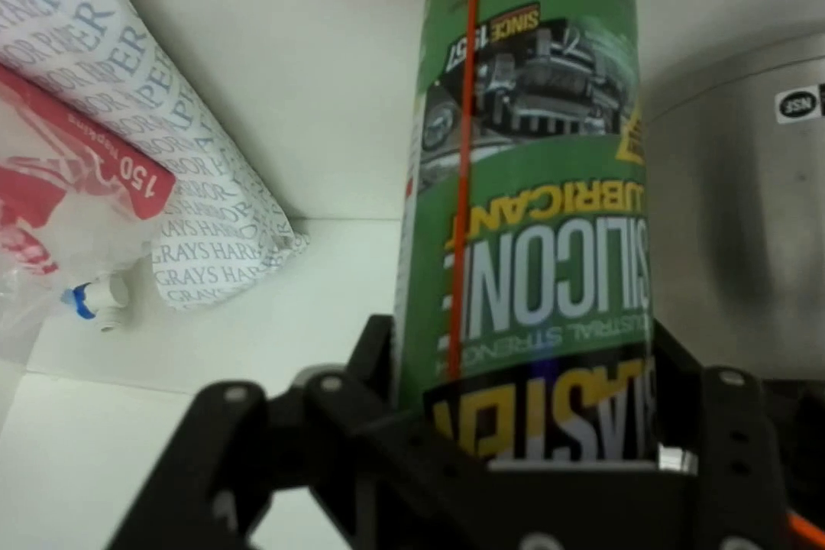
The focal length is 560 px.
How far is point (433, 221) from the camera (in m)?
0.133
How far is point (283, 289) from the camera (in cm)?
46.2
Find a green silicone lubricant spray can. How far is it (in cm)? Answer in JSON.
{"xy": [547, 183], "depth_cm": 12.4}
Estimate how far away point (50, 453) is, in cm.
46.2
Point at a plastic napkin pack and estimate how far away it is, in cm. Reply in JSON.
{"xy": [5, 176], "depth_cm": 22.6}
